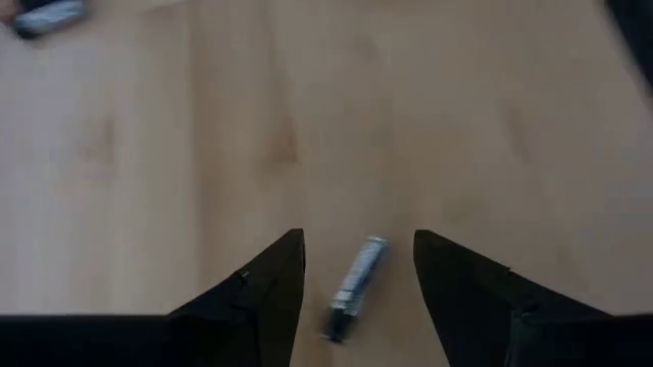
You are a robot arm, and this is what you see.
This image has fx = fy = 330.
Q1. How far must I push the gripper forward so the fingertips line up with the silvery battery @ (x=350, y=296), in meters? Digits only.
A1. 0.010

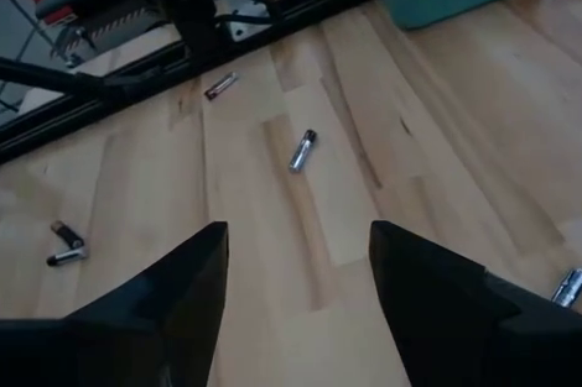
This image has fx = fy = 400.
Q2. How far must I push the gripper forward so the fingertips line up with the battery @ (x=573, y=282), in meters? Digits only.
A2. 0.085

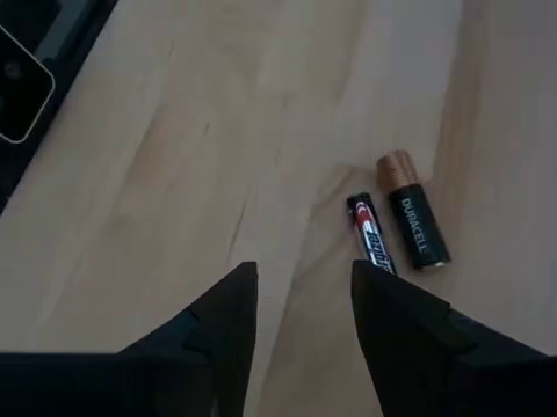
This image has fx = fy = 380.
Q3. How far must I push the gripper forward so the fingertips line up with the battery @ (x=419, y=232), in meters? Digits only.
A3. 0.035

